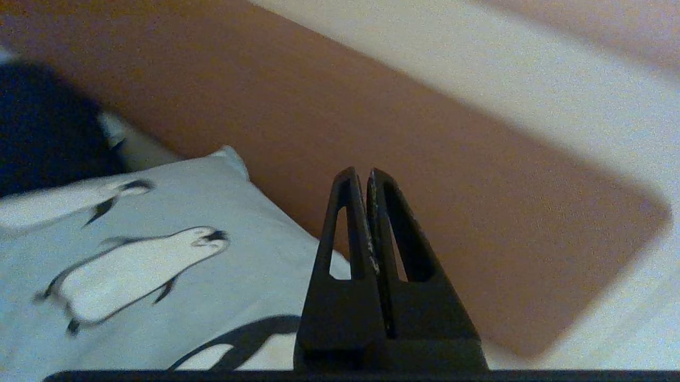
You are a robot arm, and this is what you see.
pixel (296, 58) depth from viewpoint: 0.500 m
